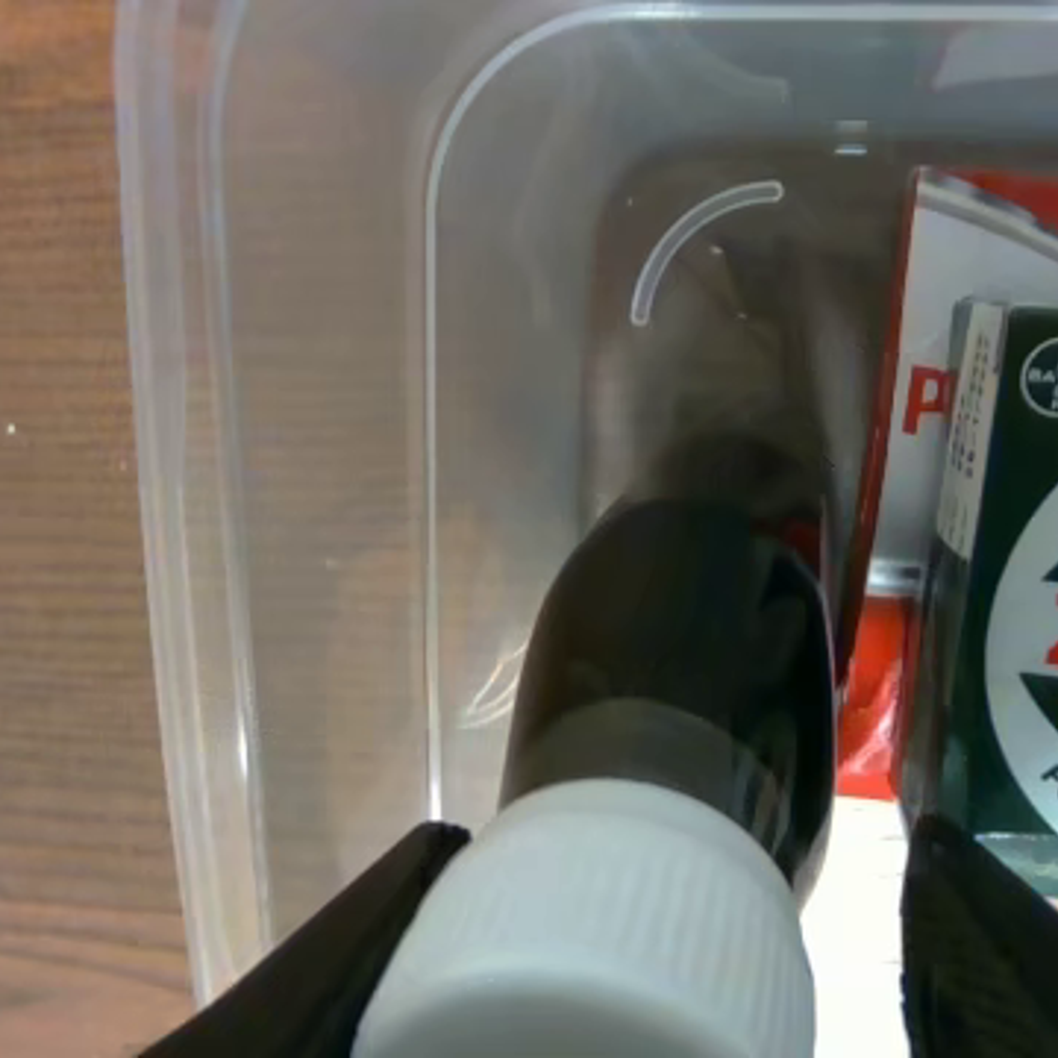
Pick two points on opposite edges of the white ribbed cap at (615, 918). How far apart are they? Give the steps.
Actual size ≈ 2.6 cm
Opposite edges: (418, 918), (794, 918)
Size in the image = 794 − 418 = 376 px
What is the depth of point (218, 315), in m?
0.166
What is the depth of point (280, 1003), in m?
0.060
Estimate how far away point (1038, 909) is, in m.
0.072
